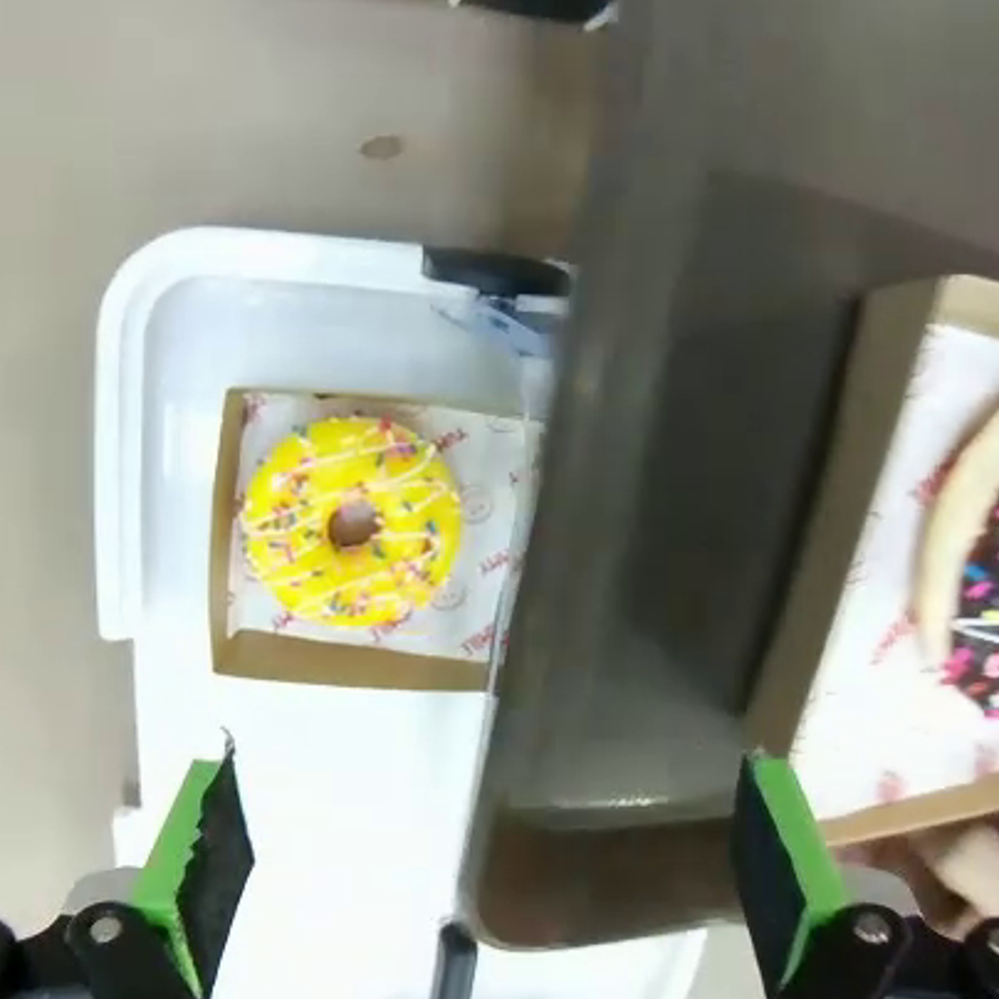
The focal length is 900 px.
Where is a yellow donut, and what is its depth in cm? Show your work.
Location: (352, 500)
Edge pixels: (241, 521), (458, 521)
Size in pixels = 458 - 241 = 217 px
Real size ≈ 9.0 cm
Distance from the camera = focal length × real size / size in pixels = 900 × 9.0 / 217 = 37.3 cm
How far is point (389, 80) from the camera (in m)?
0.34
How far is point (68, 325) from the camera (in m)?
0.35
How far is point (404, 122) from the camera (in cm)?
34.3
